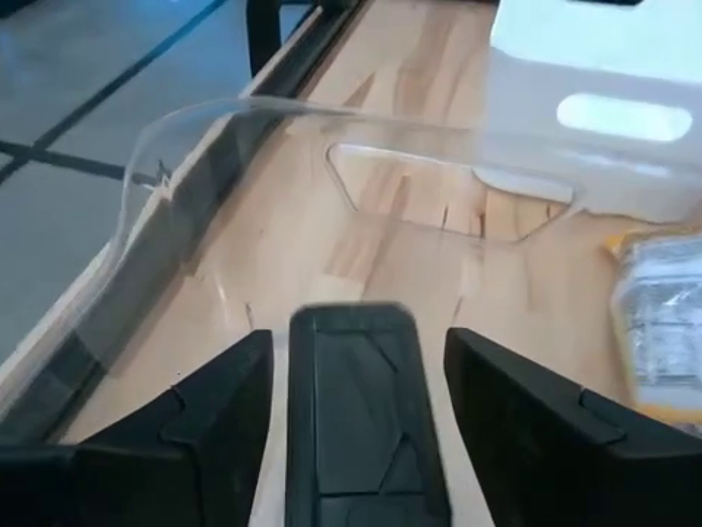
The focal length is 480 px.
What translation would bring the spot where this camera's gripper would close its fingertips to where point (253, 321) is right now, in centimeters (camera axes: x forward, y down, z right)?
(10.8, 0.7, -4.9)

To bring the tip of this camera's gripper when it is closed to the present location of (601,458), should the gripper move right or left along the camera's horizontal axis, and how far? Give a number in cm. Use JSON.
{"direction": "right", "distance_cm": 2.7}

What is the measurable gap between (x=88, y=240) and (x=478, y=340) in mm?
1586

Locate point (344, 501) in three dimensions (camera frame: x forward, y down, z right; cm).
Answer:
(8.7, 4.4, -0.1)

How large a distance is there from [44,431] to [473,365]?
0.560 ft

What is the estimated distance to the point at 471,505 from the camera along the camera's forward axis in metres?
0.168

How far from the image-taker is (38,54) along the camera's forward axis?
7.542 feet

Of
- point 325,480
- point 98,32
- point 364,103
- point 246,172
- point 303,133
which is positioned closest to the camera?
point 325,480

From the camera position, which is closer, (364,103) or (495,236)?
(495,236)

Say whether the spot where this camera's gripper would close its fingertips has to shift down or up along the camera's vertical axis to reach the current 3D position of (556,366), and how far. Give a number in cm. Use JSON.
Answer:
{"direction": "down", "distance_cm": 2.4}

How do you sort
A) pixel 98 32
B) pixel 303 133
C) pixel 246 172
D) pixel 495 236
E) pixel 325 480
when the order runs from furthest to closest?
1. pixel 98 32
2. pixel 303 133
3. pixel 246 172
4. pixel 495 236
5. pixel 325 480

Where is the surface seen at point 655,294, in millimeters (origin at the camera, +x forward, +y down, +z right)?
(192, 12, 120)

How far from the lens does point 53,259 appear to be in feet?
4.525

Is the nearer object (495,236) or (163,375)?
(163,375)

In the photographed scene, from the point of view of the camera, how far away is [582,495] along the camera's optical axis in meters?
0.062

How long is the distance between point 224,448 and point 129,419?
1.4 cm

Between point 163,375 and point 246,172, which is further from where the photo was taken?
point 246,172

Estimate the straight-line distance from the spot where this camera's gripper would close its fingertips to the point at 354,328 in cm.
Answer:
0.6

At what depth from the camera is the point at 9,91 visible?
2.052 m

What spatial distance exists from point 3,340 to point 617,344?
4.706ft

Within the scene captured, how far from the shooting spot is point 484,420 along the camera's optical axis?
0.088 meters

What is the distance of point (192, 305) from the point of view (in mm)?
221

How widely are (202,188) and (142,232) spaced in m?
0.052

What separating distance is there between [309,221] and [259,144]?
8.3 centimetres

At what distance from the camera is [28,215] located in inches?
59.21

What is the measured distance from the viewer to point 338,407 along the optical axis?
3.88 inches

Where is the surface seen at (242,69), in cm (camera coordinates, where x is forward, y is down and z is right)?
(223.2, -92.3, -52.1)
